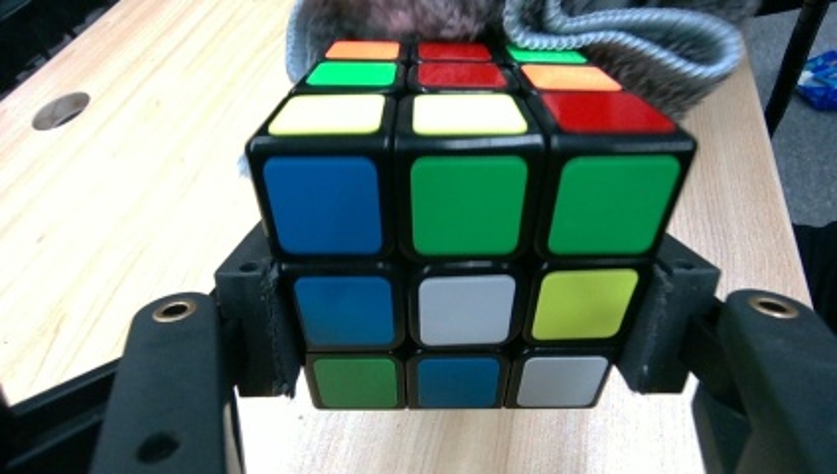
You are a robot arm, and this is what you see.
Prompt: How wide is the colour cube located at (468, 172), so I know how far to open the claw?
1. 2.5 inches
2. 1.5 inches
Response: 1. 2.5 inches

